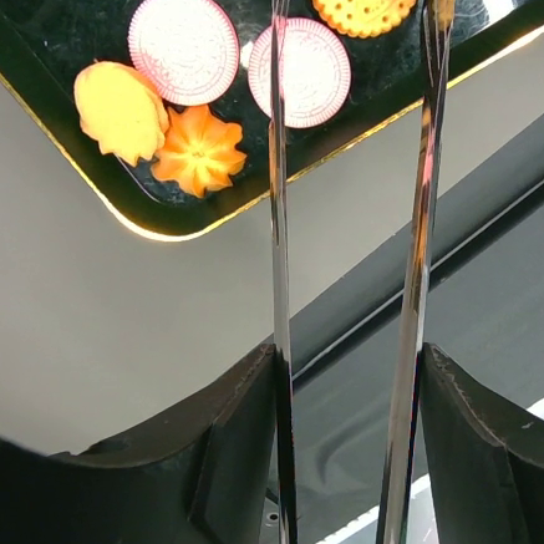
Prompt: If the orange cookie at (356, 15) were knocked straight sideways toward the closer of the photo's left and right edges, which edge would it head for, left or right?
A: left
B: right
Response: B: right

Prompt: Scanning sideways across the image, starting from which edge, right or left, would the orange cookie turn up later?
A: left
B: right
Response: A: left

